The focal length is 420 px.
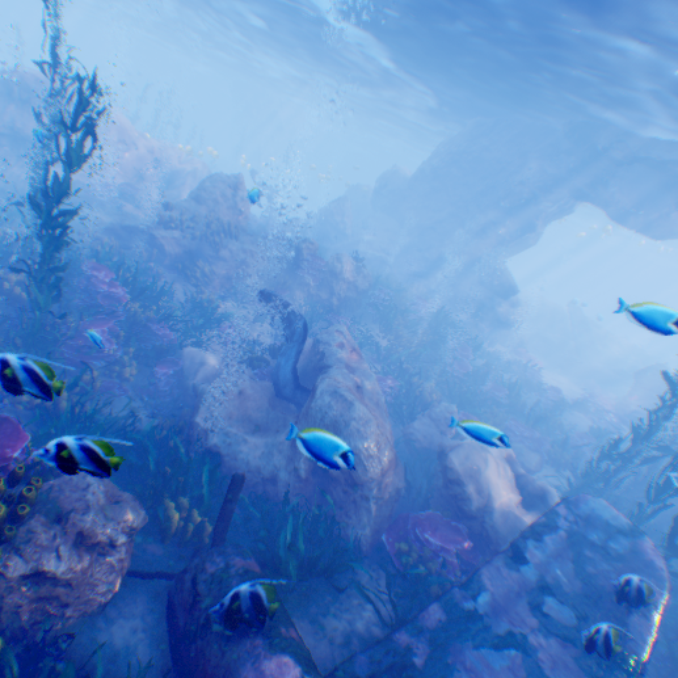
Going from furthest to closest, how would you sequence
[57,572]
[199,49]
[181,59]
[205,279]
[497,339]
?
[181,59] → [199,49] → [497,339] → [205,279] → [57,572]

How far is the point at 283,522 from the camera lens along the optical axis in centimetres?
833

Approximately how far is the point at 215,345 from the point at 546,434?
541 inches

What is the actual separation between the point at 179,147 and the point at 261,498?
23534mm

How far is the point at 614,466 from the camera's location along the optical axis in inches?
465

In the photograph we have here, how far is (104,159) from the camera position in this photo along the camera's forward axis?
64.3 feet

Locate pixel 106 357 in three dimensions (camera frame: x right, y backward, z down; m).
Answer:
(-5.88, -10.32, 0.46)

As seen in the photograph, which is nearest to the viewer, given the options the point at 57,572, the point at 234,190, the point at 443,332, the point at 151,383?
the point at 57,572

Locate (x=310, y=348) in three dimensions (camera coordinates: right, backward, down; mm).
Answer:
(-870, -12155, 255)

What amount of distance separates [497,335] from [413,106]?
1783cm

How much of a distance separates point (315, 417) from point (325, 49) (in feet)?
83.4

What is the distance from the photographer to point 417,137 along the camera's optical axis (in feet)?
141

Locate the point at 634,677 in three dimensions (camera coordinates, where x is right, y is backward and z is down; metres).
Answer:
(3.81, -5.78, 4.39)

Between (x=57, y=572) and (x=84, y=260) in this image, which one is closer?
(x=57, y=572)

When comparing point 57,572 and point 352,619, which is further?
point 352,619

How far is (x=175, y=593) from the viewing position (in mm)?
5595

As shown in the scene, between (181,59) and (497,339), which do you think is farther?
(181,59)

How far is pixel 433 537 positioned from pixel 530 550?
5.35ft

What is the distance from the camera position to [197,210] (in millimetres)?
16193

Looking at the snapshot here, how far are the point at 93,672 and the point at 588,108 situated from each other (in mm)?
24192

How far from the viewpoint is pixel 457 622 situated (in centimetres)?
628

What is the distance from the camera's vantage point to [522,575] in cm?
683

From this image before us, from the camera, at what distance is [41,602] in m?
4.93
